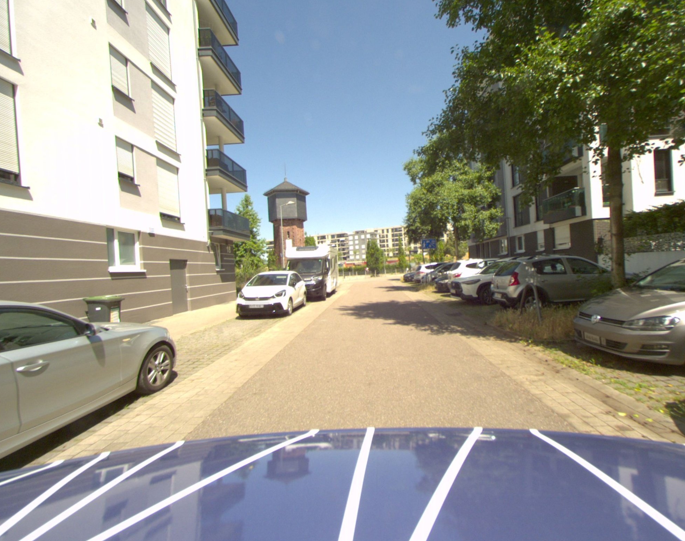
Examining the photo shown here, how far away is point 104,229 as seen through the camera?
32.2ft

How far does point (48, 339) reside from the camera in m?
3.27

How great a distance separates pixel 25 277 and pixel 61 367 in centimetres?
629

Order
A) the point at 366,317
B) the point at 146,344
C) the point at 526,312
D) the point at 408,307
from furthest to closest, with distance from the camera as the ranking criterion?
the point at 408,307
the point at 366,317
the point at 526,312
the point at 146,344

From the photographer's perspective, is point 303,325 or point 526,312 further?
point 303,325

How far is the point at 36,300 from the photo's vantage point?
25.8ft

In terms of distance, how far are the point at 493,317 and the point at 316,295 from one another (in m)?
8.15

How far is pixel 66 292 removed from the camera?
28.1ft

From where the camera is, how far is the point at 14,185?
7.64 meters

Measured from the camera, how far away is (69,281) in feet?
28.5

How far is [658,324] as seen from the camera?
3.55 meters

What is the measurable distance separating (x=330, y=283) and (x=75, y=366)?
44.9ft

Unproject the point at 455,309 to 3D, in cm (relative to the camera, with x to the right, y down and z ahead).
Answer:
(406, 140, 1093)

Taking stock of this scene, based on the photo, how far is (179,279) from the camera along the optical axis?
13.4 m

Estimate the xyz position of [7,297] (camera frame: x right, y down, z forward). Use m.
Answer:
(-6.89, 0.57, 7.31)

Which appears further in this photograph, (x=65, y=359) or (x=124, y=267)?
(x=124, y=267)

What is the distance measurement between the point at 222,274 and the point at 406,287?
12.8 m

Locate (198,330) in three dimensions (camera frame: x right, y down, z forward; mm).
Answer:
(-4066, 1738, 9625)

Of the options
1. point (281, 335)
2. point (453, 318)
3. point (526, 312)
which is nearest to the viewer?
point (526, 312)

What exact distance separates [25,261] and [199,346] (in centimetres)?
418

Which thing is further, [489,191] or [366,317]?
[489,191]

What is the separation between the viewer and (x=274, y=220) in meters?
60.7

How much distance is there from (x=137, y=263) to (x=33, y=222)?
3.37 metres
